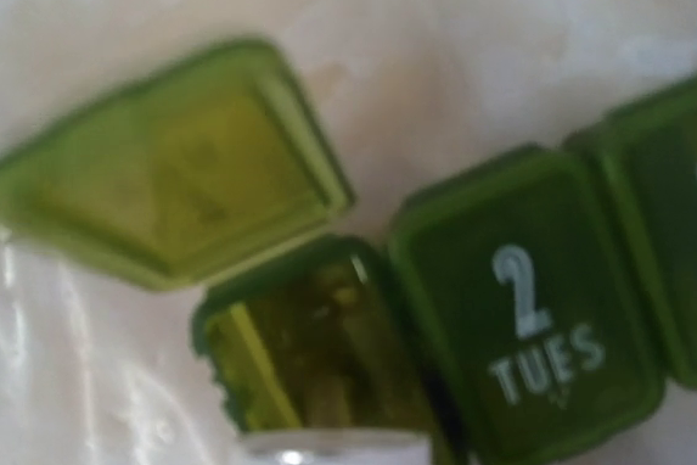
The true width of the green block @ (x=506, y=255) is 28 millimetres.
